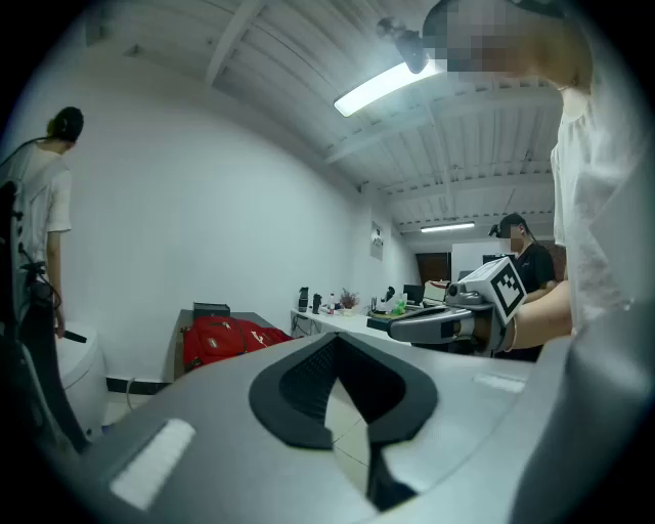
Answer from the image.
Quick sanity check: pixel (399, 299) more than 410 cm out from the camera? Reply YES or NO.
NO
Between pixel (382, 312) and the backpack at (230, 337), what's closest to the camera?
backpack at (230, 337)
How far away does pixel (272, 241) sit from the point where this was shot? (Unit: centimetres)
141
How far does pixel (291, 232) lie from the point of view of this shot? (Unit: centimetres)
157
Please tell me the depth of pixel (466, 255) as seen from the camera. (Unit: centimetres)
422
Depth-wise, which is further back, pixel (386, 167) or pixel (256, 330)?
pixel (386, 167)
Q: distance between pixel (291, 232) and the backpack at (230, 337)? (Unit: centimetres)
125
